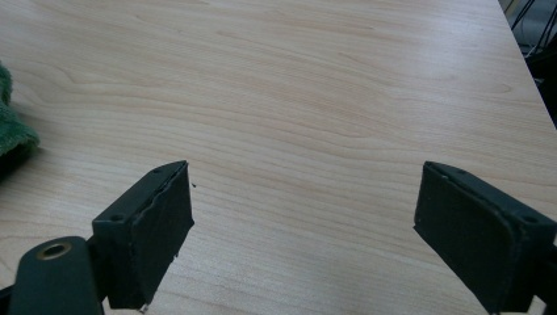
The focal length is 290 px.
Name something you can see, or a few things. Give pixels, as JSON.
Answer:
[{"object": "green cloth", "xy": [12, 131]}]

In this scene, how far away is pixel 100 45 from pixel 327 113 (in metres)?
0.209

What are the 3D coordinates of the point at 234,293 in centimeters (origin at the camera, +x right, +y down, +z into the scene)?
(-1.9, 6.0, 12.5)

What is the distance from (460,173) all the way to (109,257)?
0.095m

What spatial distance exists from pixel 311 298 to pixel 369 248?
38mm

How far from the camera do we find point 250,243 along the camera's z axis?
0.140m

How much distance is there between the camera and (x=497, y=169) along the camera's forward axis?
0.174 metres

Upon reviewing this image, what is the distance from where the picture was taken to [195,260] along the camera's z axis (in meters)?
0.134

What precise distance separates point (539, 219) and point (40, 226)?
195 millimetres

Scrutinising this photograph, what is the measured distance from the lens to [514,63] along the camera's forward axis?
0.249 m

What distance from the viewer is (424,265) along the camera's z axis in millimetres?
135

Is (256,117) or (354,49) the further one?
(354,49)

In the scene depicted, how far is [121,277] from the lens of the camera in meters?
0.064

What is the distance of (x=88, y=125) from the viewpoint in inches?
7.39

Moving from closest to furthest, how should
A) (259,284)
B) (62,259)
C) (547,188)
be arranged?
(62,259) < (259,284) < (547,188)

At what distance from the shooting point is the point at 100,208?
14.9cm

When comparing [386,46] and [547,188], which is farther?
[386,46]

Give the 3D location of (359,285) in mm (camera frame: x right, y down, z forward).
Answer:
(37, 58, 129)
